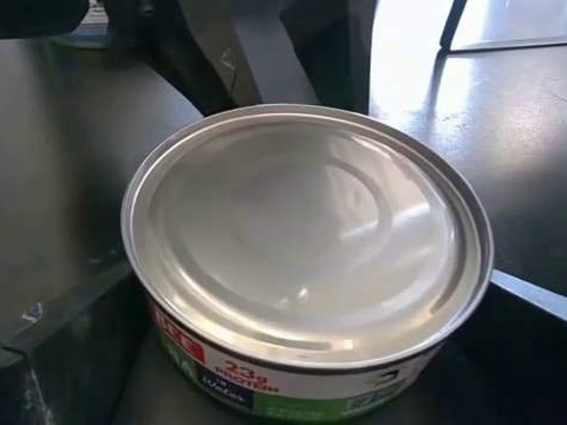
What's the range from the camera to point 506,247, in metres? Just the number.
0.139

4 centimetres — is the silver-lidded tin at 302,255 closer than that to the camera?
no

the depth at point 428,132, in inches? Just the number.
7.1

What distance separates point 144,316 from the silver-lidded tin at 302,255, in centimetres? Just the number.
4.8

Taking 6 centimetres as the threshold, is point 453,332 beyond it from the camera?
yes

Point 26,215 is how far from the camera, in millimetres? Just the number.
138

